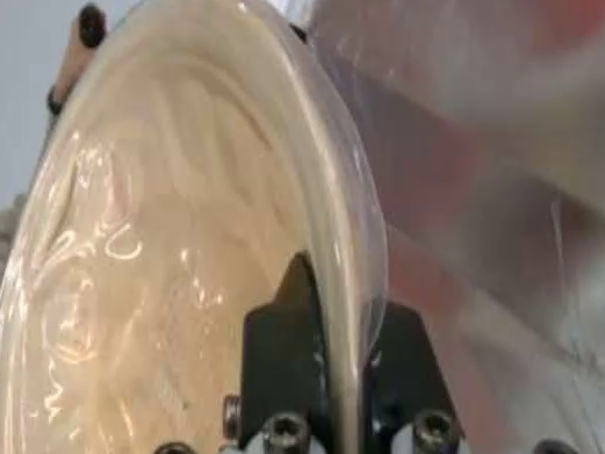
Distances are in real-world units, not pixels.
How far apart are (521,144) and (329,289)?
29.7cm

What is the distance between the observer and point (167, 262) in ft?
0.66

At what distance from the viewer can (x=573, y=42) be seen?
363 millimetres

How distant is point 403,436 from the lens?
0.10m

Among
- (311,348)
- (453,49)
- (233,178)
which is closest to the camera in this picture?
(311,348)

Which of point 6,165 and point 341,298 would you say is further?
point 6,165

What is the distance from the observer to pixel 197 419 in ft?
0.61

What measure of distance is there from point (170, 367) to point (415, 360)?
0.347ft

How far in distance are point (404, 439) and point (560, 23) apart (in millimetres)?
316

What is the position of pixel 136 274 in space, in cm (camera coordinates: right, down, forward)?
(-6.2, 1.3, 20.6)

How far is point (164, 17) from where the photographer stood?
183 millimetres

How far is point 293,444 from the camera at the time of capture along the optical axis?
94 mm

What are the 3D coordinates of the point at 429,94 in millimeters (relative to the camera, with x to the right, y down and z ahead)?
(78, -61, 360)

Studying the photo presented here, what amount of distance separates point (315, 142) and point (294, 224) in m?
0.02

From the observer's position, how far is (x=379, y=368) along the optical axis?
0.376 ft

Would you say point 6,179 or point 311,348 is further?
point 6,179

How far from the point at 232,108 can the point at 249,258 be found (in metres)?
0.04

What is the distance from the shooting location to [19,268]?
0.717ft

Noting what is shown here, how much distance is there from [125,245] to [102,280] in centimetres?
1.4

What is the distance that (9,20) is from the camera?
311.5 cm

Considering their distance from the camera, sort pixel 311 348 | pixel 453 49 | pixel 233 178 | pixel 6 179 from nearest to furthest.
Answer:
pixel 311 348 → pixel 233 178 → pixel 453 49 → pixel 6 179

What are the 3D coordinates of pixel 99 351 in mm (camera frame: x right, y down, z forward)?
(-77, 35, 207)

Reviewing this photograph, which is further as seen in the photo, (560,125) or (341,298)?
(560,125)
